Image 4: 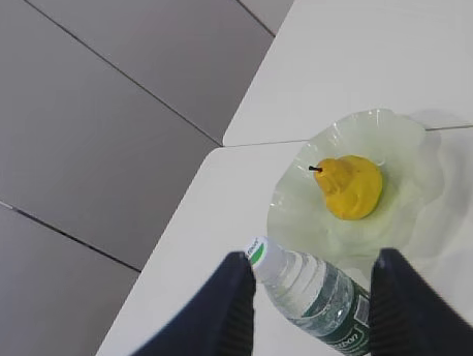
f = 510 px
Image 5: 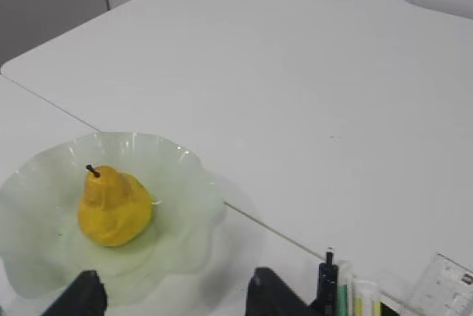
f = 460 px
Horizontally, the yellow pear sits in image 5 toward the left.
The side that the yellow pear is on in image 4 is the right.
